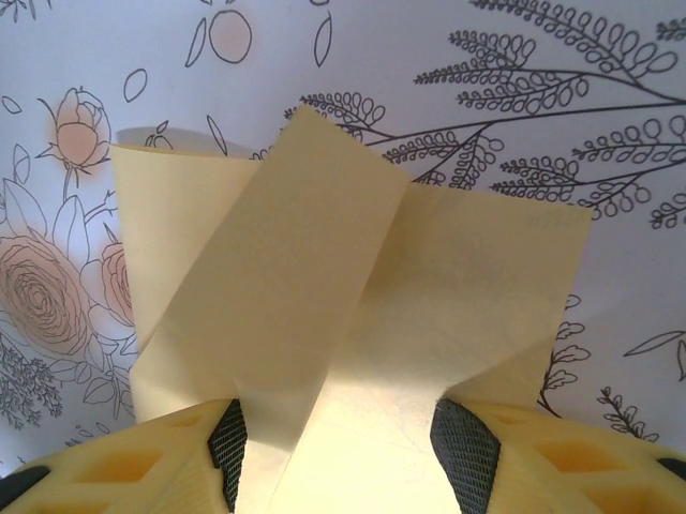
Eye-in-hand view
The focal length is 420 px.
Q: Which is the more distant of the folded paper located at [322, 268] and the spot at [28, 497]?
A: The folded paper located at [322, 268], I'd say.
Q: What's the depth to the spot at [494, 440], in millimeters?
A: 71 mm or so.
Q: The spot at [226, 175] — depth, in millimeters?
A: The camera is 86 mm from the spot at [226, 175].
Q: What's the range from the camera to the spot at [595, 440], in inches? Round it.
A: Estimated at 3 in.
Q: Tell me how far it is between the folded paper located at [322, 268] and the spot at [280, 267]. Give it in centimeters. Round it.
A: approx 1 cm
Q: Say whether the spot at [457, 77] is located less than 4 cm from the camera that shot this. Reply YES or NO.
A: NO
